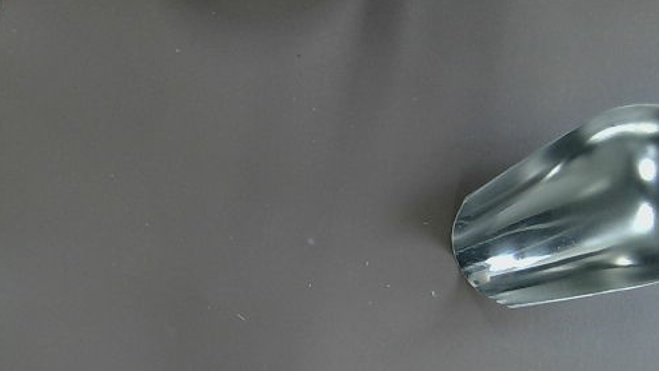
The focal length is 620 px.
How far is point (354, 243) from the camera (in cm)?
38.1
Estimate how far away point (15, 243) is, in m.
0.39
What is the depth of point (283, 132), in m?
0.39
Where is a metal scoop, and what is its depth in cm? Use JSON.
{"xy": [594, 203], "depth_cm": 34.5}
